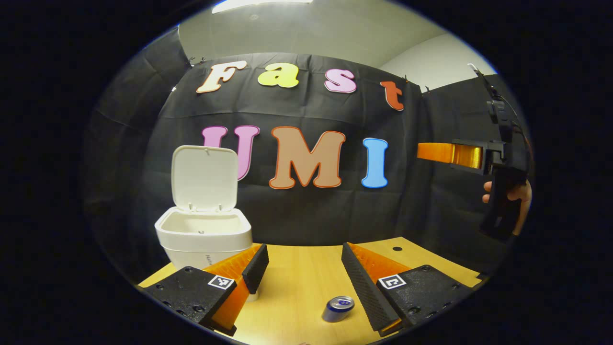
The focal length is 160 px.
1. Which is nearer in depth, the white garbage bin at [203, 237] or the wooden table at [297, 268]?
the white garbage bin
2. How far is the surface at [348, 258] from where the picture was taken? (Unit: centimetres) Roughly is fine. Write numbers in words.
twelve centimetres
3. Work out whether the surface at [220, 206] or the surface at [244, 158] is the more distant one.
the surface at [244, 158]
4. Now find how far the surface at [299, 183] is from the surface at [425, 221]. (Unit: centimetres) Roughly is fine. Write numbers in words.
eighty centimetres
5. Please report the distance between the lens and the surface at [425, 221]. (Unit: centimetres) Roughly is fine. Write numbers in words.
sixty-six centimetres
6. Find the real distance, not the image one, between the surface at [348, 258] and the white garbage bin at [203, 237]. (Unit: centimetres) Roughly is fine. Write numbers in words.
twenty-two centimetres
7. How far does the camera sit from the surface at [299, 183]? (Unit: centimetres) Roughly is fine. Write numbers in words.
sixty-six centimetres
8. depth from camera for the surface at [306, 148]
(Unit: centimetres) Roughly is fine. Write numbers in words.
sixty-four centimetres
